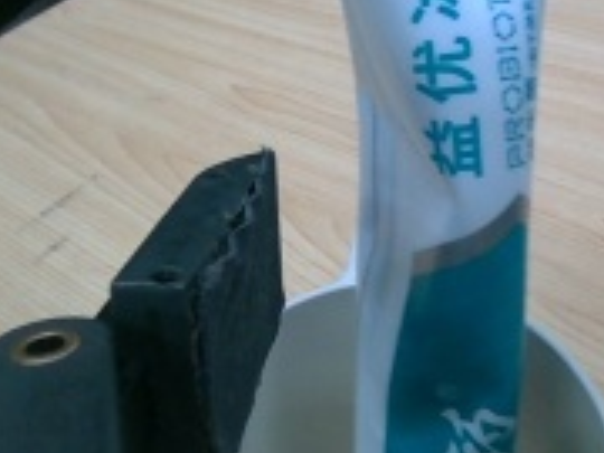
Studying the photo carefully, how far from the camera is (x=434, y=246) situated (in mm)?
89

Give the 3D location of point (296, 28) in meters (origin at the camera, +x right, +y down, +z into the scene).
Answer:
(-0.002, -0.110, 0.401)

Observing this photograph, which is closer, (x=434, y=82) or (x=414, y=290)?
(x=434, y=82)

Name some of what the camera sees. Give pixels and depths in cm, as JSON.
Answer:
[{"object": "white cup", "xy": [578, 444], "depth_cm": 12.0}]

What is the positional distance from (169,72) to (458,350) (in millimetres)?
320

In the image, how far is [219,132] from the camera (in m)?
0.343

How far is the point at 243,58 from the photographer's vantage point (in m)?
0.386

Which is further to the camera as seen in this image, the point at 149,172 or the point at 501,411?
the point at 149,172

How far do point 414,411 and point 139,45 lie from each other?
0.340 m

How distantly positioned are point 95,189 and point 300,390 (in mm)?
204

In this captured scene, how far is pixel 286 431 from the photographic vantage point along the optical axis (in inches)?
6.13

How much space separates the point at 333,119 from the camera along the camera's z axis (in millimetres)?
337

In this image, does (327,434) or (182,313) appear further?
(327,434)

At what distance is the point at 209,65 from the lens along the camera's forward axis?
385mm

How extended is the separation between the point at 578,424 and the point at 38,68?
0.362m

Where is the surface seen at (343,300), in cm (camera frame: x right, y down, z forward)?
(0.8, 1.3, 13.6)

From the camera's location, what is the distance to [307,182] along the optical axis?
0.310 m

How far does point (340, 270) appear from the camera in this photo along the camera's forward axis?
27.3 centimetres
